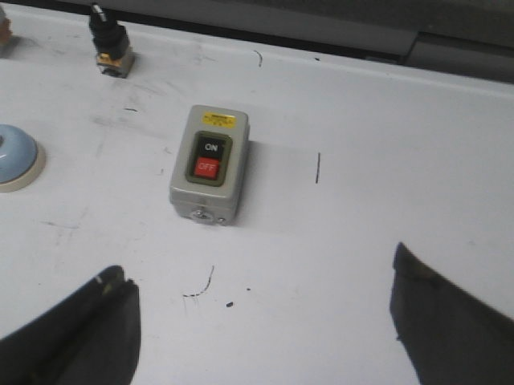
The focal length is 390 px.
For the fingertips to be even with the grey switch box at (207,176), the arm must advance 21.1 centimeters.
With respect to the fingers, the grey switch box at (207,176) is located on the left.
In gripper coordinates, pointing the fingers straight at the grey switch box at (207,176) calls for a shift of 4.4 centimeters to the left and 3.9 centimeters down.
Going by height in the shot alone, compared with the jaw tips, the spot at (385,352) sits lower.
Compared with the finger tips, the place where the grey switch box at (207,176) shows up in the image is higher.
